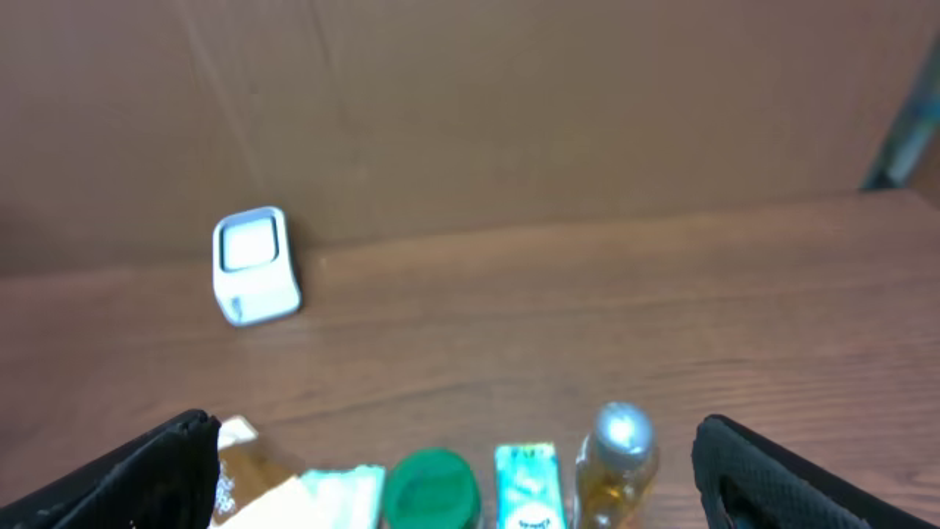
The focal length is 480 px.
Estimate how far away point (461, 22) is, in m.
0.51
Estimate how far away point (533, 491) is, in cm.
36.7
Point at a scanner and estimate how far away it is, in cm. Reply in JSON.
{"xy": [256, 265], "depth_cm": 56.9}
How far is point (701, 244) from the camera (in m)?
0.60
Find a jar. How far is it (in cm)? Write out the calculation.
Position in the image: (434, 490)
Opposite edges: (385, 487), (478, 487)
Span in the image = 478 - 385 = 93 px
Actual span ≈ 6.4 cm
Distance from the camera = focal length · actual span / span in the image = 480 · 6.4 / 93 = 33.0 cm
